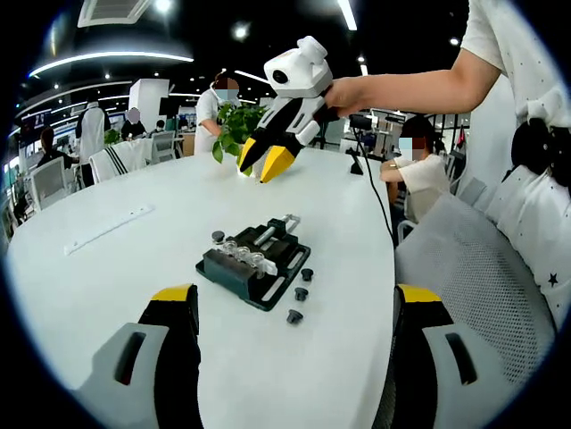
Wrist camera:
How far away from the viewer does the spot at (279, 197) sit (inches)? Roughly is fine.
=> 23 inches
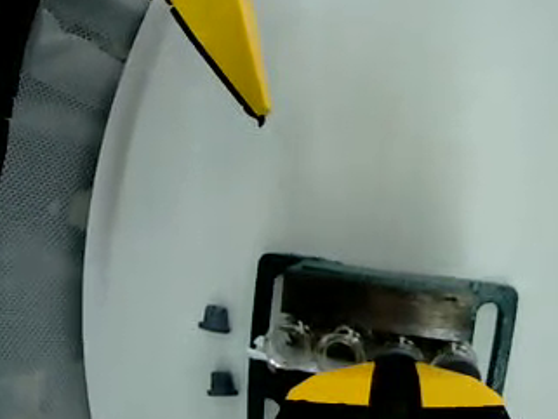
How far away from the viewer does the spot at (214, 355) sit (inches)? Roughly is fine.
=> 8 inches
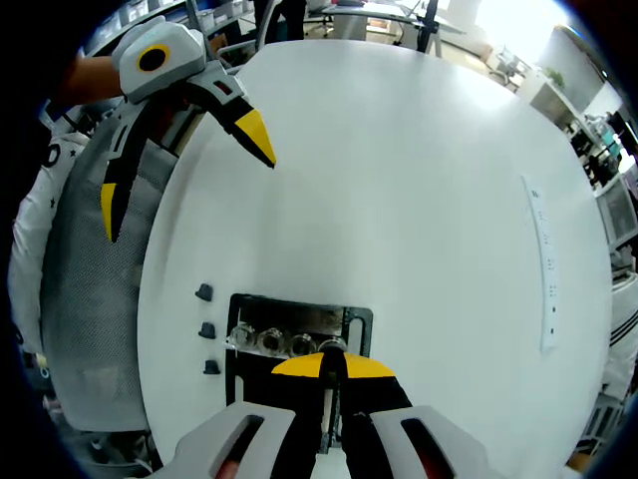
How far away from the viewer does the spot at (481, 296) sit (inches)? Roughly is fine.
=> 8 inches
